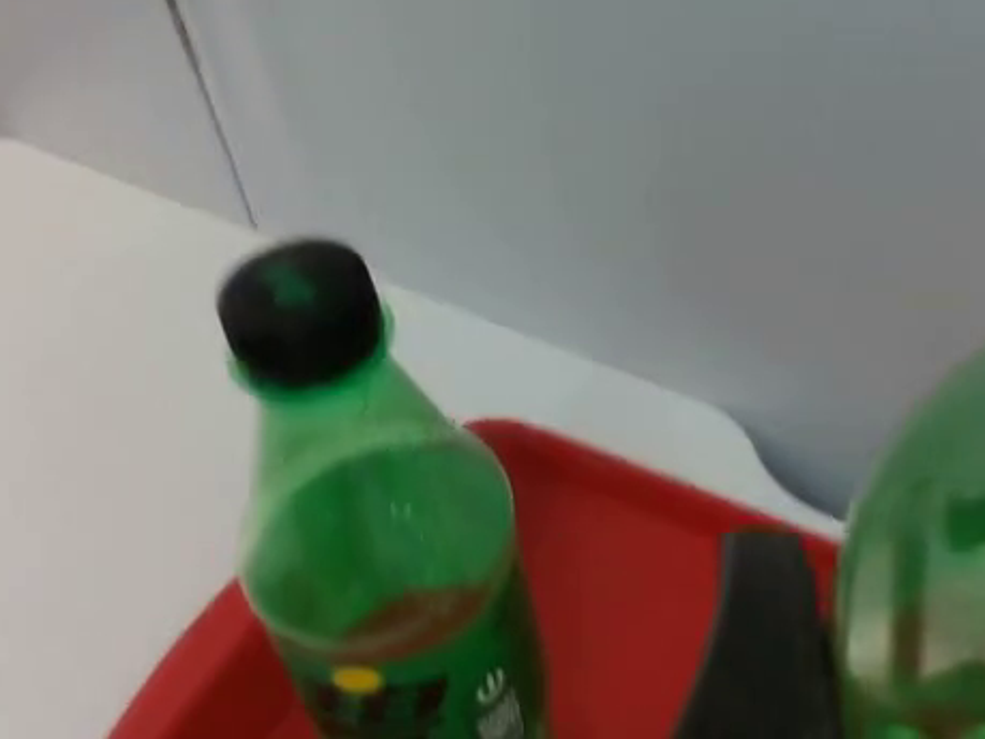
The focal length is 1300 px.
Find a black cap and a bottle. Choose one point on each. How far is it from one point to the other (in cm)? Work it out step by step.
Black cap: at (299, 308), depth ~ 25.1 cm
Bottle: at (380, 576), depth ~ 28.3 cm
Offset across the image ~ 6.0 cm
Depth offset = 28.3 - 25.1 = 3.2 cm
Total distance = sqrt(offset across the image**2 + depth offset**2) = sqrt(6.0**2 + 3.2**2) = 6.8 cm
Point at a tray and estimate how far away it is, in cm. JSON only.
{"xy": [619, 540], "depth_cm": 49.7}
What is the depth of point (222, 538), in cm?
52.3
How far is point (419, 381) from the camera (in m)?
0.579
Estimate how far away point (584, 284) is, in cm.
54.3
